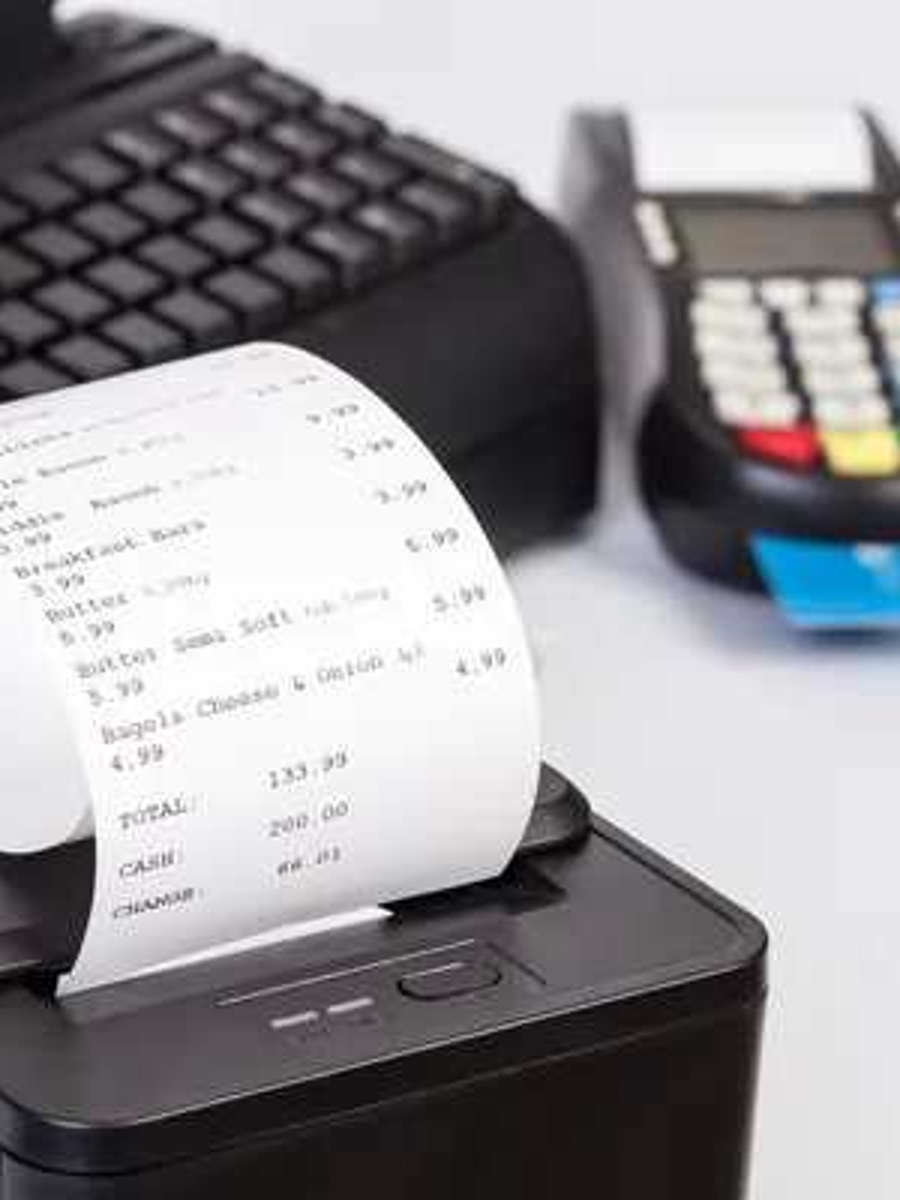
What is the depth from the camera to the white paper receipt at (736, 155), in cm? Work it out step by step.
Opposite edges: (631, 148), (872, 148)
Actual size parallel to the image plane ≈ 5.9 cm
Size in pixels = 872 − 631 = 241 px
Focal length ≈ 6320 px
Distance = focal length × actual size / size in pixels = 6320 × 5.9 / 241 = 154.7 cm
